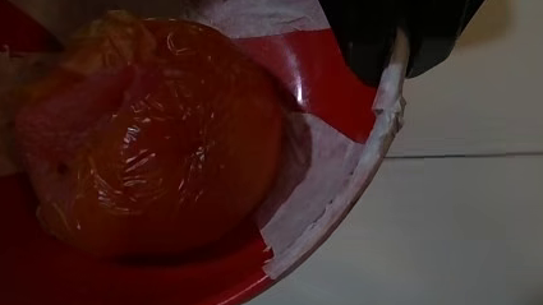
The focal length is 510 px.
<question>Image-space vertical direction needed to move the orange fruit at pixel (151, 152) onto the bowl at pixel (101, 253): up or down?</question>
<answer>down</answer>
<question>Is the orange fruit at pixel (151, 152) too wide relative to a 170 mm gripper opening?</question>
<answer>no</answer>
